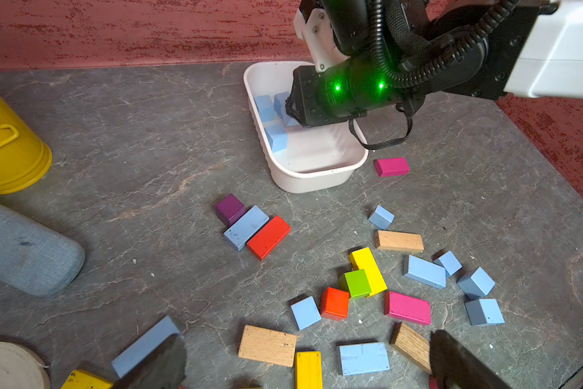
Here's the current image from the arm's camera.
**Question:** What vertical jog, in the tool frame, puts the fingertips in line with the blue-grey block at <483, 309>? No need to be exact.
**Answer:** 19 centimetres down

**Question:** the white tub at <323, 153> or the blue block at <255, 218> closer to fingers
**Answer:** The blue block

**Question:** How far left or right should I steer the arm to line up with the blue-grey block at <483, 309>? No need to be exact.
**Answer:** 25 centimetres right

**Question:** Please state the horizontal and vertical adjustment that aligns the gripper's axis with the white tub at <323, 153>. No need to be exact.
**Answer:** 3 centimetres right; 4 centimetres down

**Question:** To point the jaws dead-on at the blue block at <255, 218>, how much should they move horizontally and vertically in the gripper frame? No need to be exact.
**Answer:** 7 centimetres left; 9 centimetres down

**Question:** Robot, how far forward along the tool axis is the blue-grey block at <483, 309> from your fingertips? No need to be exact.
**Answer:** Roughly 18 centimetres

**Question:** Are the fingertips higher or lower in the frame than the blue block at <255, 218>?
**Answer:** Lower

